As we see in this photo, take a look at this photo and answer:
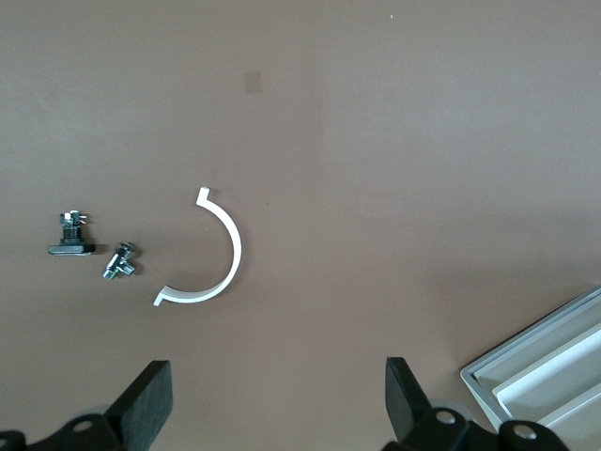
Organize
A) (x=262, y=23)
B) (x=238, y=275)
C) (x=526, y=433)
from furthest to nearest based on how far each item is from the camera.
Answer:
1. (x=238, y=275)
2. (x=262, y=23)
3. (x=526, y=433)

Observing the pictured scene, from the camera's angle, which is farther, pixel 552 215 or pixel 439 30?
pixel 552 215

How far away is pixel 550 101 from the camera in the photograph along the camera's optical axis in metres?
0.53

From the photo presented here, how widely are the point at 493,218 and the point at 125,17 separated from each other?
1.980ft

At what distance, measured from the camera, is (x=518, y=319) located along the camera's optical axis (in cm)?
59.7

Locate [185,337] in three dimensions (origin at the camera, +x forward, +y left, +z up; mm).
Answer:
(577, 188, -172)

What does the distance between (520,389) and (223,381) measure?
1.475ft

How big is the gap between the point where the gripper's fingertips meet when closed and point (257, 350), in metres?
0.45

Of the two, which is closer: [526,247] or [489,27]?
[489,27]

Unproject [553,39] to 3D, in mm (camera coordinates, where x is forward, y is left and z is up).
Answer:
(515, -357, 270)

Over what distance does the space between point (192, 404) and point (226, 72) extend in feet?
1.72

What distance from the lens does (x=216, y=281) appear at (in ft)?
1.84

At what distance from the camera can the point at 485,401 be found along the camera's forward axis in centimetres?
53.0

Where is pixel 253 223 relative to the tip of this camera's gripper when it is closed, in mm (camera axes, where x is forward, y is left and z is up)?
(383, 65, 72)

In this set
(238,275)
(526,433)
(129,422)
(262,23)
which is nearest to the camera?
(526,433)

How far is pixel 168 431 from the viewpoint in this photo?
0.61 metres

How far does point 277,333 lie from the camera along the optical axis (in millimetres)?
582

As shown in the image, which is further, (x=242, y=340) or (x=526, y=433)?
(x=242, y=340)

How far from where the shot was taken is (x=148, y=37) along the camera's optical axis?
492 millimetres

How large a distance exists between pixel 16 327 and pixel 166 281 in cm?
24.8

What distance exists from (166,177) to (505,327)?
0.59 meters

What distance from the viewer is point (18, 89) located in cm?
49.8

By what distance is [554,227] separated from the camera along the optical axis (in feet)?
1.87

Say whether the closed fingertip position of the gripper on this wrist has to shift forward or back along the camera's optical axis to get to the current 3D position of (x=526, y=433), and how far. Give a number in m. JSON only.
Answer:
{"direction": "back", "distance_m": 0.070}

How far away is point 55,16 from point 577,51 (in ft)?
2.38

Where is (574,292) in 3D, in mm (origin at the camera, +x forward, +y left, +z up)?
(591, -444, -103)

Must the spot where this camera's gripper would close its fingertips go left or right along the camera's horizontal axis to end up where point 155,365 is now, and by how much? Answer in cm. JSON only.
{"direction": "left", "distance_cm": 4.9}
